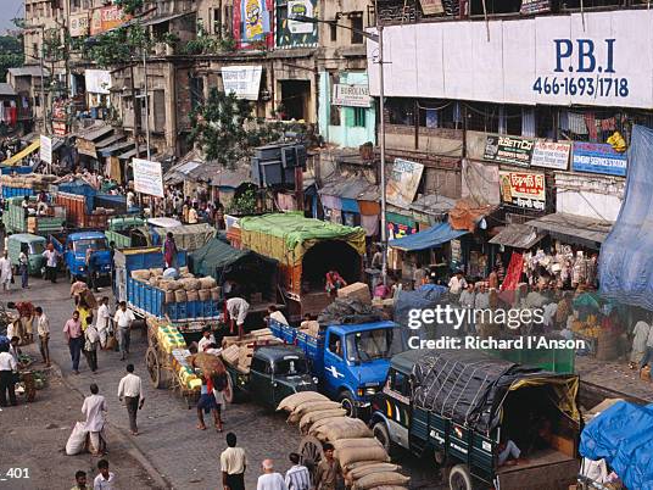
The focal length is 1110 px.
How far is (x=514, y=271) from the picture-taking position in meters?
29.8

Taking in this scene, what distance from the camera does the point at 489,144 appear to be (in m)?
32.8

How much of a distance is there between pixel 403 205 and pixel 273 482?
22.1 m

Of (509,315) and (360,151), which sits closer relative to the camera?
(509,315)

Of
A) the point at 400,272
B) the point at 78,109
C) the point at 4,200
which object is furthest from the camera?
the point at 78,109

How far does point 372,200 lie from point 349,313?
52.3 feet

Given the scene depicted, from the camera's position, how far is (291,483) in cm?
1571

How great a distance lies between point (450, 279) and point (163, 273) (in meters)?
7.82

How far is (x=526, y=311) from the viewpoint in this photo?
26.1 metres

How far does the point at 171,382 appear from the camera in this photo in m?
23.9

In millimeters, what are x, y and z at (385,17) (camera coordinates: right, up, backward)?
(2031, 7810, -38219)

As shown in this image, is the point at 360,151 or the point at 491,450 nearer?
the point at 491,450

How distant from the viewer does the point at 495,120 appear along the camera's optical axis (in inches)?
1298

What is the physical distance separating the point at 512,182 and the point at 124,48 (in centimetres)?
2767

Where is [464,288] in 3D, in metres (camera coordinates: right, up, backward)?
(3.55, -1.11, -28.58)

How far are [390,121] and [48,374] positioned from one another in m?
17.3

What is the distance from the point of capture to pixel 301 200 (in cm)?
3975

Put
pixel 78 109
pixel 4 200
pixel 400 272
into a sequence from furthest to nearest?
pixel 78 109, pixel 4 200, pixel 400 272

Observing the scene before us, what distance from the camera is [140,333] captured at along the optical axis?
97.8ft

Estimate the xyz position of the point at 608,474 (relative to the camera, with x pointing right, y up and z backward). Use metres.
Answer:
(3.84, -3.13, -15.16)

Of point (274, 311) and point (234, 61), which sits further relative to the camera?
point (234, 61)

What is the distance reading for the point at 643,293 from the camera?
24891 mm

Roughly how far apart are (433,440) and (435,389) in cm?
78
